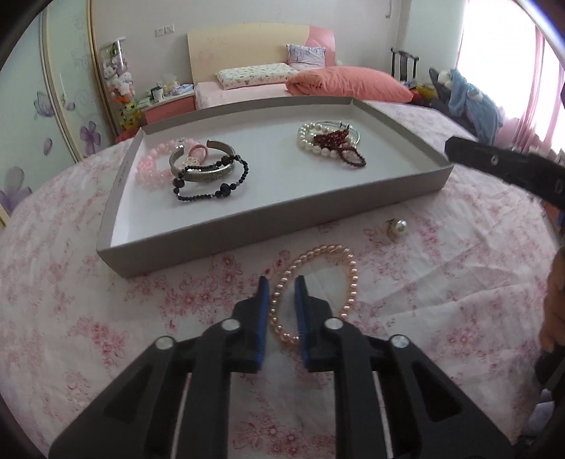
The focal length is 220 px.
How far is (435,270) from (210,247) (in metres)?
0.167

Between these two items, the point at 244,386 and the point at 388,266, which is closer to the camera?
the point at 244,386

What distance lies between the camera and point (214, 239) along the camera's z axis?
0.130m

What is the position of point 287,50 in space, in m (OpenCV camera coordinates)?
(0.062, -1.744, 1.564)

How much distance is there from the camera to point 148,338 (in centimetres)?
10.4

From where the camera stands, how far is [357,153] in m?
0.219

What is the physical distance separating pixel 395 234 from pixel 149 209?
0.692 ft

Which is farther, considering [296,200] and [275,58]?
[275,58]

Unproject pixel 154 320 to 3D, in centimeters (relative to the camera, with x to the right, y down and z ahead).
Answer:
(-8.0, 5.7, 11.2)

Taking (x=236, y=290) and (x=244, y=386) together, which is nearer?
(x=244, y=386)

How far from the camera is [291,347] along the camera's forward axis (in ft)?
0.351

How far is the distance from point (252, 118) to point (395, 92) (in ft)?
4.166

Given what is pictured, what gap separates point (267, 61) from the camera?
1628 mm

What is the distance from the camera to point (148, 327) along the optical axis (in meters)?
0.108

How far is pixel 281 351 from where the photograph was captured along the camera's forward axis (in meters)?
0.106

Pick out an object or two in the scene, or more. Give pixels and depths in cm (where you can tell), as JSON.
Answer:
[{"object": "black bead bracelet", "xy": [212, 180]}, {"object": "shallow grey tray", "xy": [247, 233], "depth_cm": 13.8}, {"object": "peach pearl bracelet", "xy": [348, 272]}]

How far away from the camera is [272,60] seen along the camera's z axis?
1634 millimetres

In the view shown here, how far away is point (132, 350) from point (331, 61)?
2606 millimetres
